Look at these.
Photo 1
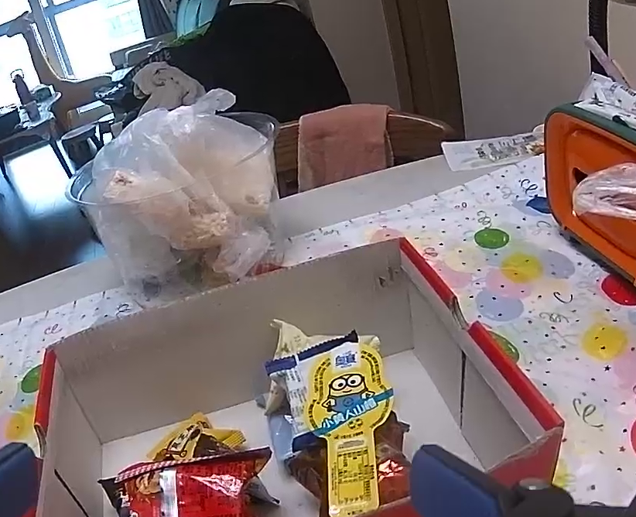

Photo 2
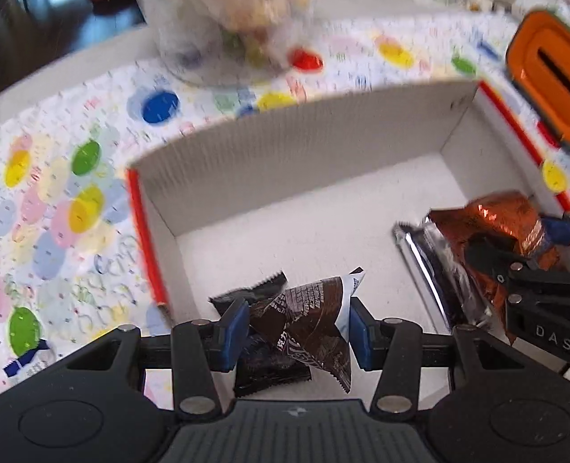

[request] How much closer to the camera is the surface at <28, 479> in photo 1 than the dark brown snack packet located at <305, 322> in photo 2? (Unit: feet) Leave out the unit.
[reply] 0.1
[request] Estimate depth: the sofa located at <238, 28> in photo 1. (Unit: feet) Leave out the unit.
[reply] 6.5
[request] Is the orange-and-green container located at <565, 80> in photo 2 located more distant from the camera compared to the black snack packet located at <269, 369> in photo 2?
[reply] Yep
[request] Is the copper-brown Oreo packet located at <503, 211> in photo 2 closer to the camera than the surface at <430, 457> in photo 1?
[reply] Nope
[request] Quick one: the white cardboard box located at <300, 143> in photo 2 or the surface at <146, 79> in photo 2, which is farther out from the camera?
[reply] surface at <146, 79> in photo 2
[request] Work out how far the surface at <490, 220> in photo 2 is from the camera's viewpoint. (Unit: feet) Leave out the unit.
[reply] 0.6
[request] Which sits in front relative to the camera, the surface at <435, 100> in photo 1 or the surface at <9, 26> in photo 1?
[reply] surface at <435, 100> in photo 1
